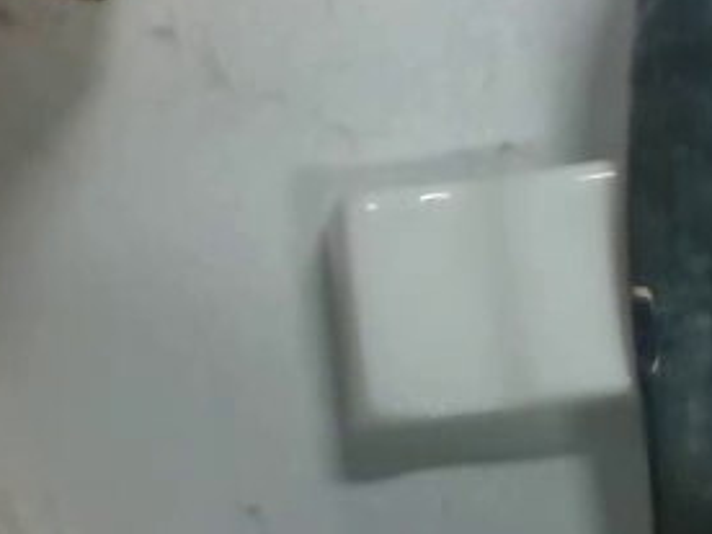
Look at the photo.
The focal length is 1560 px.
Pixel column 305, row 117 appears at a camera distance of 21 centimetres.
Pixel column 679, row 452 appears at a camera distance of 19 centimetres.
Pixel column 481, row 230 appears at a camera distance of 19 centimetres.
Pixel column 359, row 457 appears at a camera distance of 20 centimetres.
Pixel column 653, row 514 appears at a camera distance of 19 centimetres.
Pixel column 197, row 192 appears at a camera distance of 20 centimetres.
